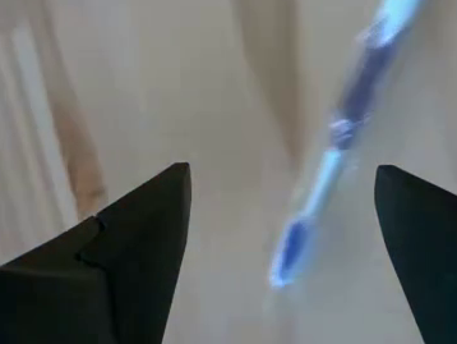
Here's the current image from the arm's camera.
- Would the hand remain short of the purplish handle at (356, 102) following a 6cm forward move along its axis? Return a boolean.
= True
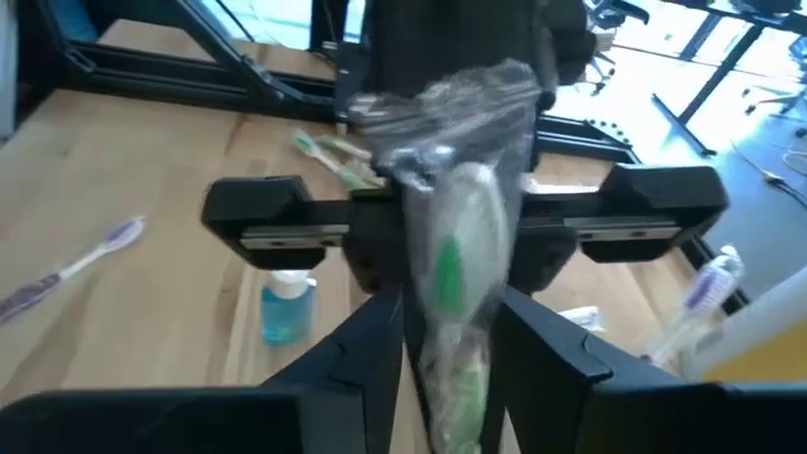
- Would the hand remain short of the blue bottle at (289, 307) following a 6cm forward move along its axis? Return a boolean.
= True
